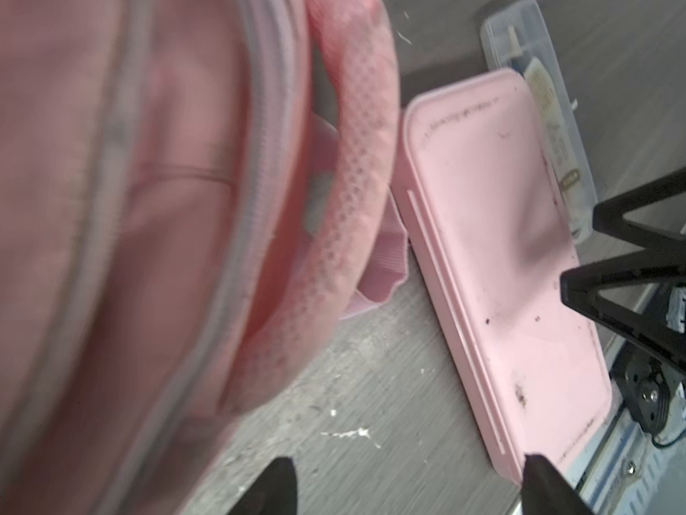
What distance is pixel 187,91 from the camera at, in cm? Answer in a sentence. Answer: The estimated depth of pixel 187,91 from the camera is 10.5 cm.
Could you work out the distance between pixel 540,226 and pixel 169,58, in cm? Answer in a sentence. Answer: The distance of pixel 540,226 from pixel 169,58 is about 16.9 cm.
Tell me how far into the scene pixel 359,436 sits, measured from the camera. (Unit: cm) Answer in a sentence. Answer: Pixel 359,436 has a depth from the camera of 17.6 cm.
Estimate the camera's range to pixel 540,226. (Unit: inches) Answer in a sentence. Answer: Pixel 540,226 lies at roughly 7.2 in from the camera.
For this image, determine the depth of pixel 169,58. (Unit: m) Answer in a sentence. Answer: Pixel 169,58 lies at roughly 0.104 m from the camera.
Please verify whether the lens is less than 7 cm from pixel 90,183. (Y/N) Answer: N
